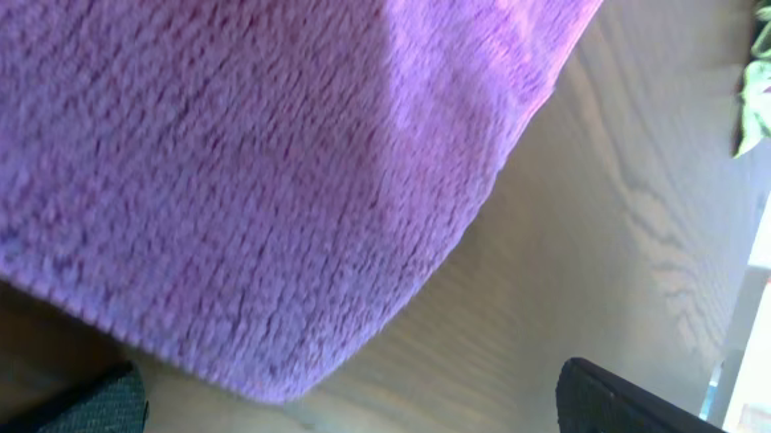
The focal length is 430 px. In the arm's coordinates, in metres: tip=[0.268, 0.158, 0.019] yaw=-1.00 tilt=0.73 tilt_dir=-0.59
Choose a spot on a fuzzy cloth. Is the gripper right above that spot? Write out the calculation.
Fuzzy cloth: at (212, 163)
Going straight down, the gripper lands at: (268, 346)
Error right in the image ≈ -0.018 m
Error up in the image ≈ 0.051 m
Image right, in the arm's axes = (cos(yaw), sin(yaw)) = (cos(-1.00), sin(-1.00)) = (0.540, -0.841)
Image up, in the arm's axes = (-sin(yaw), cos(yaw)) = (0.841, 0.540)
Move = error right × image right + error up × image up = -0.018 × (0.540, -0.841) + 0.051 × (0.841, 0.540) = (0.033, 0.043) m
Goal = tip + move = (0.268, 0.158) + (0.033, 0.043) = (0.301, 0.201) m
Length of the move = √(0.033² + 0.043²) = 0.054 m
Lined up (within 0.02 m)? 0.054 ≥ 0.02, so no
